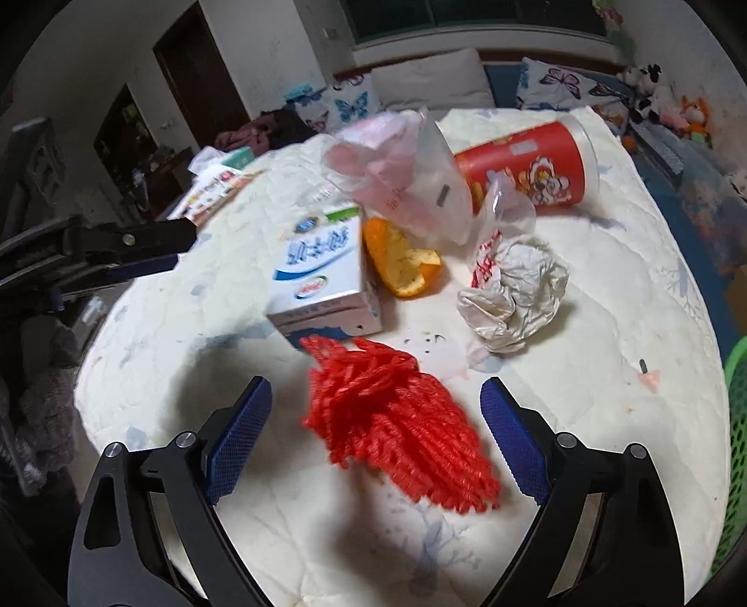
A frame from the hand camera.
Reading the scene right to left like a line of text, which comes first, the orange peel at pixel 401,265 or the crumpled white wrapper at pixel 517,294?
the crumpled white wrapper

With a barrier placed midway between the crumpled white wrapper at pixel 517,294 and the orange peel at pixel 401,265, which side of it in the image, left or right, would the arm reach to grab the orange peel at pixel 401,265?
left

